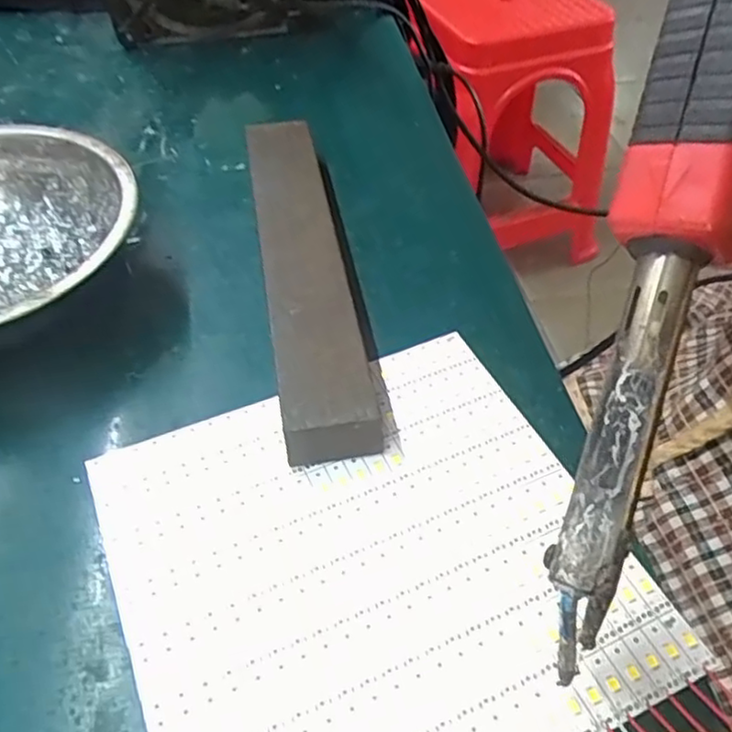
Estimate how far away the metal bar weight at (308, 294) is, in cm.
27.7
